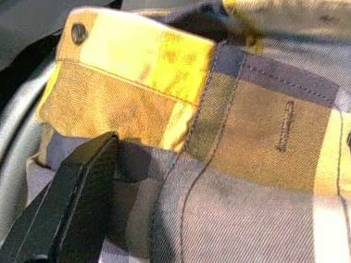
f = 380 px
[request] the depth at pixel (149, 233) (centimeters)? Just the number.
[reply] 10
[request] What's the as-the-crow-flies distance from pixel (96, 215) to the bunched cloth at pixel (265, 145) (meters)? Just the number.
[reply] 0.05
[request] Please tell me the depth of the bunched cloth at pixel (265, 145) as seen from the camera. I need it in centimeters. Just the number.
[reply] 11
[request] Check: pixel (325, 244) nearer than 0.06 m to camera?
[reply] No.
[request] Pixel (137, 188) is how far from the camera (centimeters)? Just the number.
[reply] 10
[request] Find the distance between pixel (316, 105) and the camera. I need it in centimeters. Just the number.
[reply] 12
